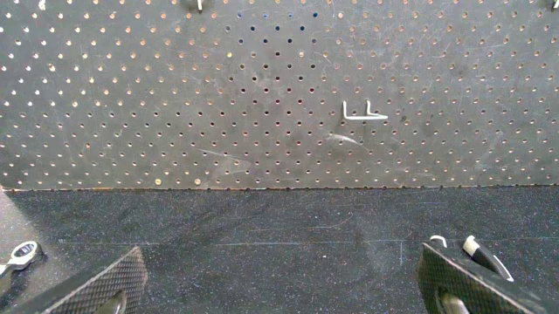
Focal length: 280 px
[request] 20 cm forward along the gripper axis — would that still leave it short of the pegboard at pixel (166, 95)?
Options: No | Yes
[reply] Yes
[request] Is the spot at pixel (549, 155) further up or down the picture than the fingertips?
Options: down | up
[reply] up
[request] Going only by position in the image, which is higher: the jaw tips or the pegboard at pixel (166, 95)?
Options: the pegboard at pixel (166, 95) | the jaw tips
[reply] the pegboard at pixel (166, 95)
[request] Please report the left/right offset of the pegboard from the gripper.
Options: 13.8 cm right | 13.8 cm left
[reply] 13.8 cm left
